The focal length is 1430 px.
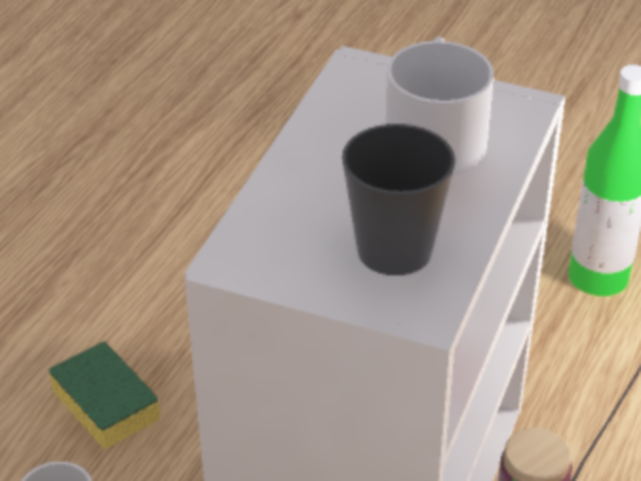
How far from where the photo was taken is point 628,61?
6.890 ft

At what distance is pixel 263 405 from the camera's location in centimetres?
118.5

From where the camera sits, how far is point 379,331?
1.08 m

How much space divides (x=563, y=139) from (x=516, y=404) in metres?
0.52

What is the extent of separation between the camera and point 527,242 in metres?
1.36

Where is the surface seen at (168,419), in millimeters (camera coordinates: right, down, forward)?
(-168, 197, 1581)

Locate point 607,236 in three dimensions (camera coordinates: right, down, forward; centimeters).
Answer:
(33.6, -0.5, 166.1)

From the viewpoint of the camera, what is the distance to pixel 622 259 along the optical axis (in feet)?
5.54

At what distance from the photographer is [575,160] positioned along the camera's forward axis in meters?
1.93

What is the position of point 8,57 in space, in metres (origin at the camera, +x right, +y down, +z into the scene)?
(-0.448, -0.262, 2.103)

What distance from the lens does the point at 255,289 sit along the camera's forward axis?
43.76 inches

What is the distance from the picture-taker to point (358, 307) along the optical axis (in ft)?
3.60

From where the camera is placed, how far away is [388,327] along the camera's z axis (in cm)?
108.0
